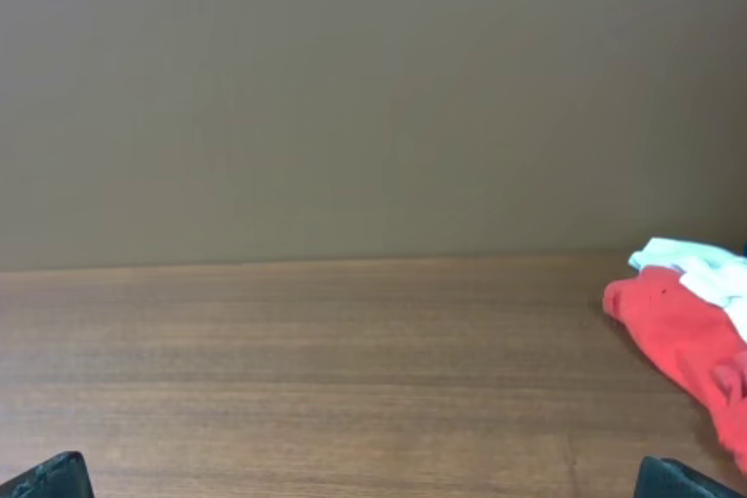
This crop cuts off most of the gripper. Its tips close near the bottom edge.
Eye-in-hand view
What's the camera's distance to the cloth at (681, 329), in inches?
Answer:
16.3
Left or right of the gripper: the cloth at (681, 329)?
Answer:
right
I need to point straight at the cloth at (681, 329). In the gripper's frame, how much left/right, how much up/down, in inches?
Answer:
right by 8.8, down by 5.4
